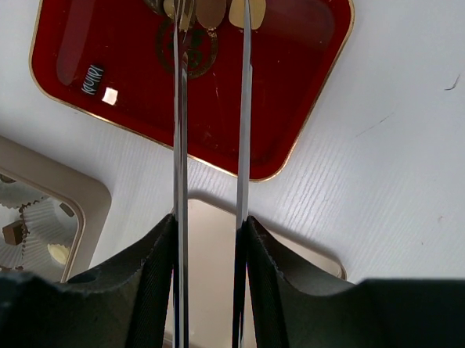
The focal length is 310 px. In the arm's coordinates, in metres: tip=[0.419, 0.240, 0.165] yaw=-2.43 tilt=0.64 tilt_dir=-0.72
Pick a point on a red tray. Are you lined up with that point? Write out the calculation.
Red tray: pixel (113, 33)
Spot straight below the gripper: (227, 170)
Gap right in the image: about -0.103 m
Gap up in the image: about 0.116 m
Image right, in the arm's axes = (cos(yaw), sin(yaw)) = (cos(-2.43), sin(-2.43)) = (-0.757, -0.653)
Image up, in the arm's axes = (-sin(yaw), cos(yaw)) = (0.653, -0.757)
Move = gap right * image right + gap up * image up = -0.103 * (-0.757, -0.653) + 0.116 * (0.653, -0.757) = (0.154, -0.021) m
Goal = tip + move = (0.419, 0.240) + (0.154, -0.021) = (0.573, 0.219) m
Length of the move = sqrt(0.154^2 + (-0.021)^2) = 0.155 m
Lined up (within 0.02 m)? 0.155 >= 0.02, so no
